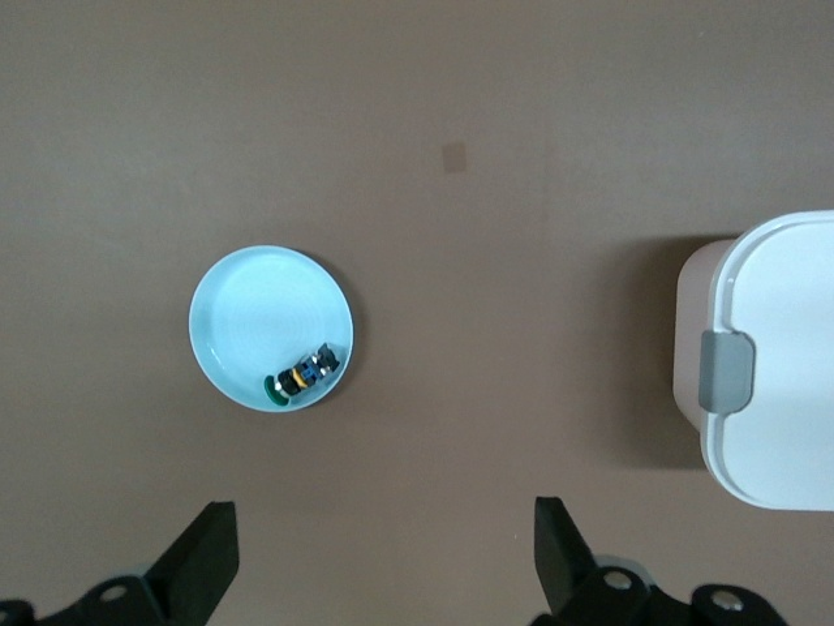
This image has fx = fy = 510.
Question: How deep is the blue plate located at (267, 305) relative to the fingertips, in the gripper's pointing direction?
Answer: 40.3 centimetres

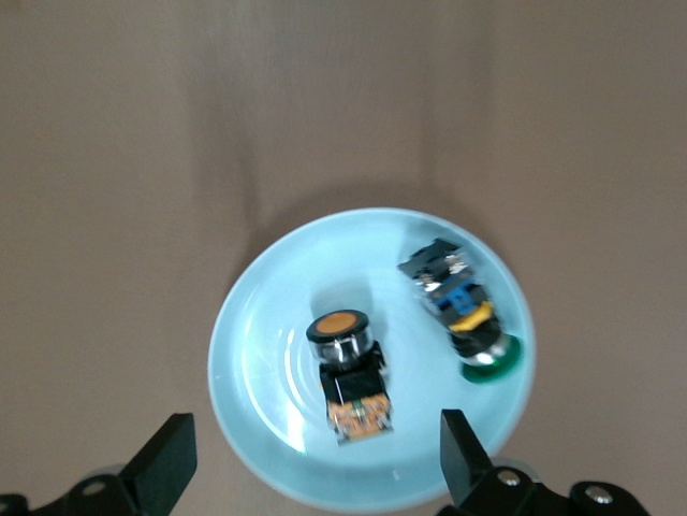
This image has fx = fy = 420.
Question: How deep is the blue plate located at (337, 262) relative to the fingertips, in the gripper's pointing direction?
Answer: 7.6 centimetres

